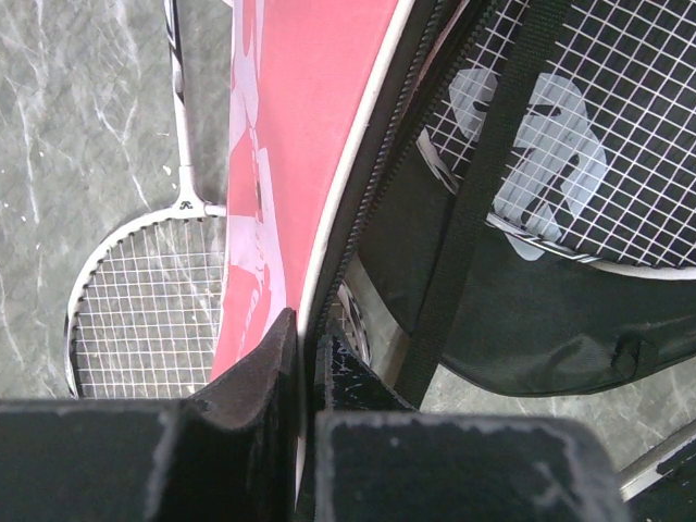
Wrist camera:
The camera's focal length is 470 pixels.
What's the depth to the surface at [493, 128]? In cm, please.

approx. 26.2 cm

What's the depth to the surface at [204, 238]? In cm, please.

approx. 29.5 cm

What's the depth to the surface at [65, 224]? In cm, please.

approx. 30.6 cm

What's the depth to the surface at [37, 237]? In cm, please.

approx. 31.0 cm

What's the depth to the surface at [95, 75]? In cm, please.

approx. 29.2 cm

